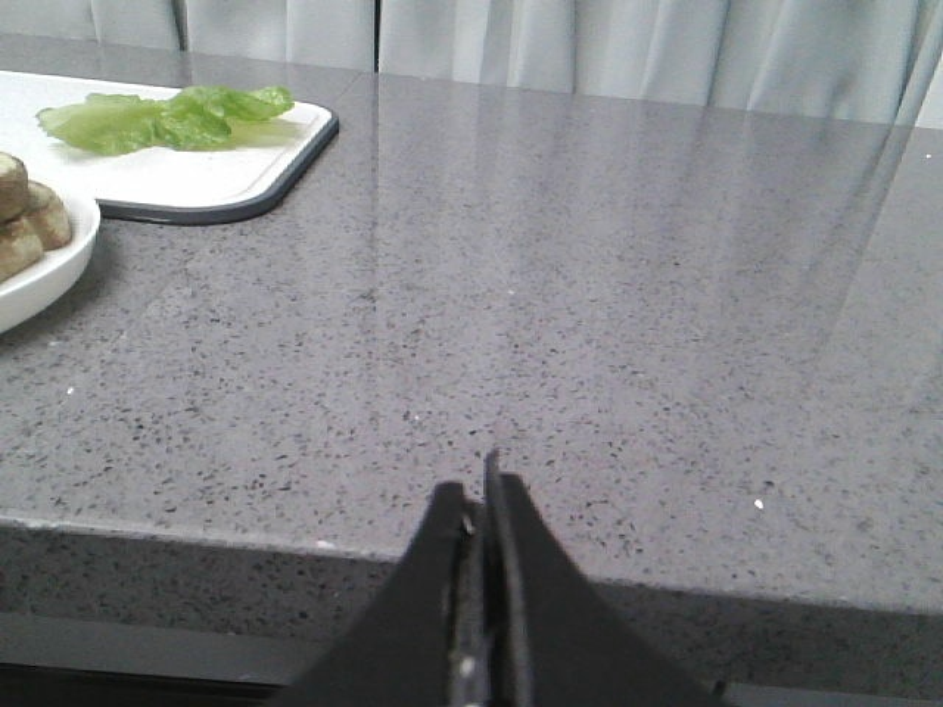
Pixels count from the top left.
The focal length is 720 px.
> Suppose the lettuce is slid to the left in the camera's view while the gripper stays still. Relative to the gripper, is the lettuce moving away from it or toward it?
away from it
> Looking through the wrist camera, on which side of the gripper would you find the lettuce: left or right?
left
